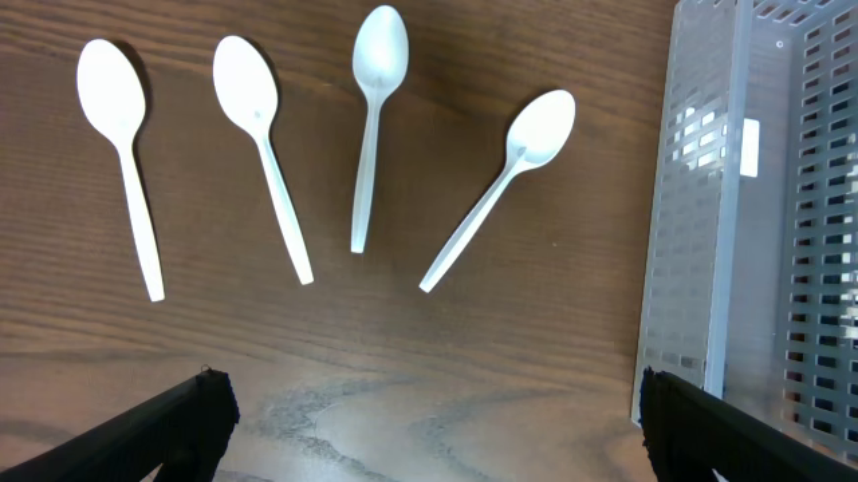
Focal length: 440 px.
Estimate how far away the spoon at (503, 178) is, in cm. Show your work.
Real size ≈ 17.1 cm
Edge pixels: (421, 288), (568, 92)
Apparent size = √((568 - 421)² + (288 - 92)²) = 245 px
Distance = focal length · real size / apparent size = 440 · 17.1 / 245 = 30.7 cm
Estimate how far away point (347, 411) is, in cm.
28.0
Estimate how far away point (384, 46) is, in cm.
29.7
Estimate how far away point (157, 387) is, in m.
0.270
